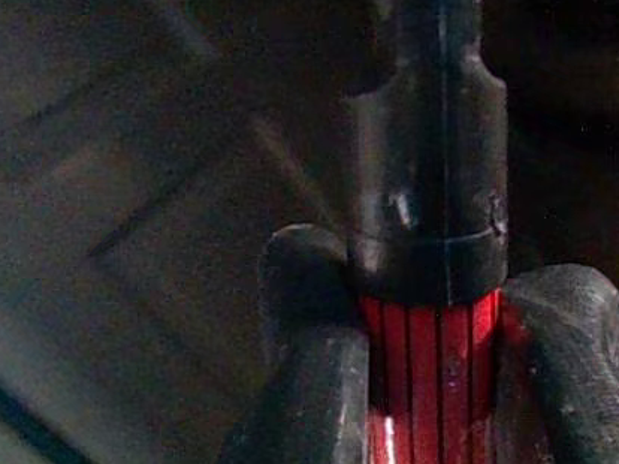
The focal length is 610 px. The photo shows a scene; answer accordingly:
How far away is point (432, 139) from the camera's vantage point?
2.77 inches

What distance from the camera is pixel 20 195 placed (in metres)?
0.523

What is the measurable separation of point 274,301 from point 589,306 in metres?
0.046

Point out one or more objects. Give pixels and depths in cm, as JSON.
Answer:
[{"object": "red dustpan handle", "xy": [434, 427], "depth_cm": 8.7}]

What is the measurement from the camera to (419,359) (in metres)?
0.082

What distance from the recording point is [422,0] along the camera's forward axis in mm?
67

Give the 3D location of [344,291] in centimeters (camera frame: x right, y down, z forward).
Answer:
(0.5, 0.9, 8.7)

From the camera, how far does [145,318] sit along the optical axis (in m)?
0.573

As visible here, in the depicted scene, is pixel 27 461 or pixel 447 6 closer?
pixel 447 6

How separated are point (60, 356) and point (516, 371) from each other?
504mm

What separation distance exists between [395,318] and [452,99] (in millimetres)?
29

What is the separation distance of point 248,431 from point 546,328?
0.040 meters

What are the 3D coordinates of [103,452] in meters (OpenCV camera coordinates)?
(-0.173, 0.187, 0.525)

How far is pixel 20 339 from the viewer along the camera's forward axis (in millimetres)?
500

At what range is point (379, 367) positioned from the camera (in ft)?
0.282

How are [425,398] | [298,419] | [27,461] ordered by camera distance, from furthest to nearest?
[27,461], [425,398], [298,419]

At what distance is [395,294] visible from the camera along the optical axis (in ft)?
0.260

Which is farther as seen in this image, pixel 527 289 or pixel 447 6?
pixel 527 289
